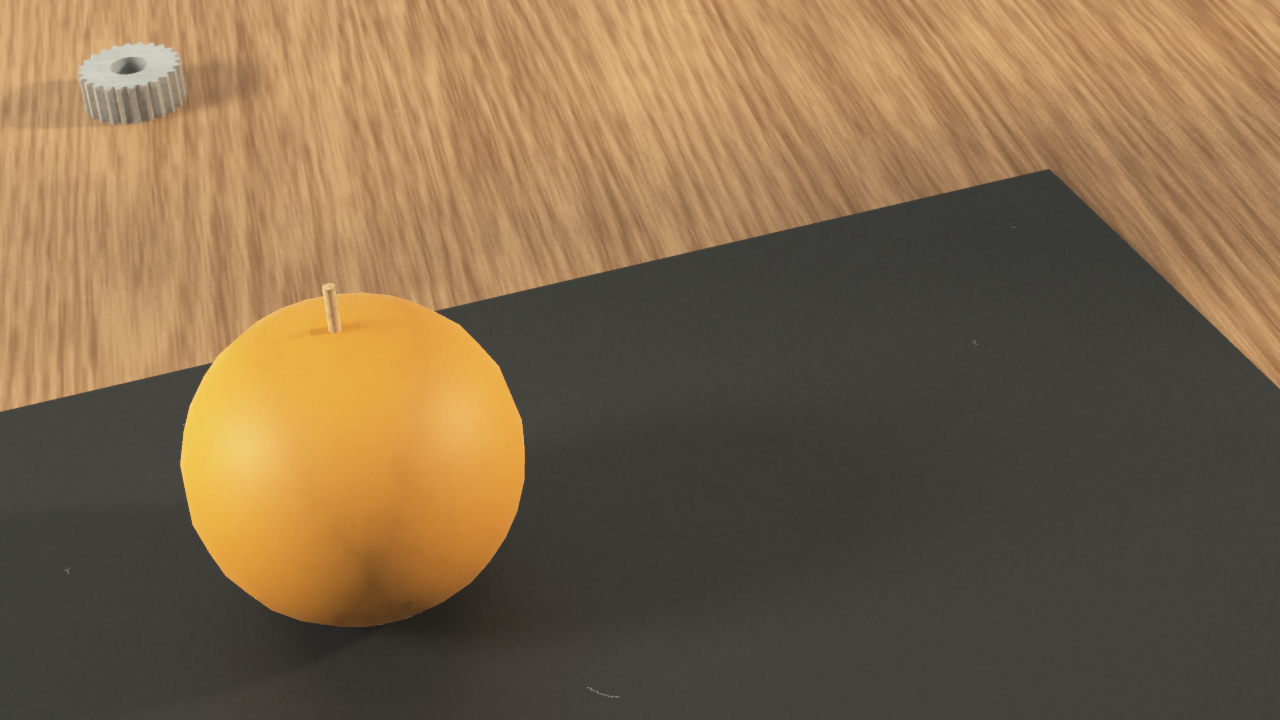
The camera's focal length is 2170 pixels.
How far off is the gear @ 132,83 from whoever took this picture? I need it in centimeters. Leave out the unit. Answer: 63.3
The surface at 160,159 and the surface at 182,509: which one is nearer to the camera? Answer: surface at 182,509
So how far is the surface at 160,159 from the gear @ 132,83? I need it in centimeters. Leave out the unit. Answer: 2.9
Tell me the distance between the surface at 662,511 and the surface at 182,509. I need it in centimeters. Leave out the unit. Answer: 10.8
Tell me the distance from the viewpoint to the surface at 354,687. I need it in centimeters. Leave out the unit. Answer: 43.7
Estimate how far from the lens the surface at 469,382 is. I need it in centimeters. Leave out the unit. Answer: 42.8
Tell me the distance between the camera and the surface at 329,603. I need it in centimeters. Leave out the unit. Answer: 42.4
